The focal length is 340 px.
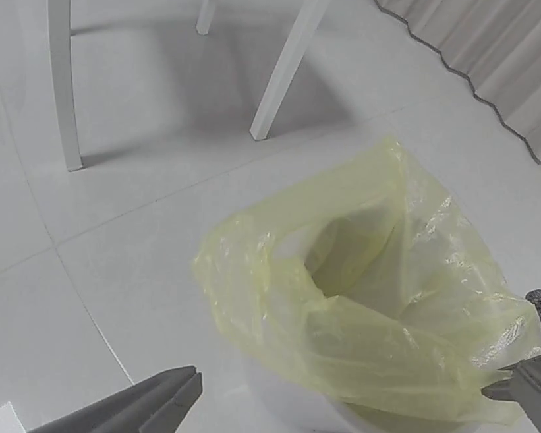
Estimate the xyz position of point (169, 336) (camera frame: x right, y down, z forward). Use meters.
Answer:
(-0.133, 0.153, 0.430)

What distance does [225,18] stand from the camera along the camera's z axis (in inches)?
34.82

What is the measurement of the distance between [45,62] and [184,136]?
33.7 cm

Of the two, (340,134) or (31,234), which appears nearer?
(31,234)

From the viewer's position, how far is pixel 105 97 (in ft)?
1.974

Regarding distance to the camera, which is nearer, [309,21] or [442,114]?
[309,21]

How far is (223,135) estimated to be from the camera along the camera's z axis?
25.33 inches

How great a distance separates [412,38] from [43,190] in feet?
4.905

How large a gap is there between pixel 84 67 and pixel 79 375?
0.556 meters

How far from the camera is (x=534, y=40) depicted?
953 millimetres

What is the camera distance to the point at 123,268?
0.457 m

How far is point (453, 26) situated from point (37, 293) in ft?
5.384

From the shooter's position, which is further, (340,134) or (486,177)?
(486,177)

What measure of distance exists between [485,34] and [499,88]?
0.783 ft

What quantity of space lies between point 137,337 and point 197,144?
0.342 metres

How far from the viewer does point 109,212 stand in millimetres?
493

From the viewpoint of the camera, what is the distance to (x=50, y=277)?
1.373ft

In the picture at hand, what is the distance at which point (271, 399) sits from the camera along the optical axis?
0.418 metres

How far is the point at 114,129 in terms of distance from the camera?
571 millimetres

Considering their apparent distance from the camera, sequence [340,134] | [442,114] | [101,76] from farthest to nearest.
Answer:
1. [442,114]
2. [340,134]
3. [101,76]

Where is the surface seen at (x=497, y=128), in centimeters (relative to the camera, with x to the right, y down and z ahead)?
(90.2, -35.6, 114.6)

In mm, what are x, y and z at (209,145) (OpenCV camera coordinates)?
(-113, -128, 620)

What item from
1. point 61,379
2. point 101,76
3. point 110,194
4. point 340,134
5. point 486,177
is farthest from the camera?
point 486,177
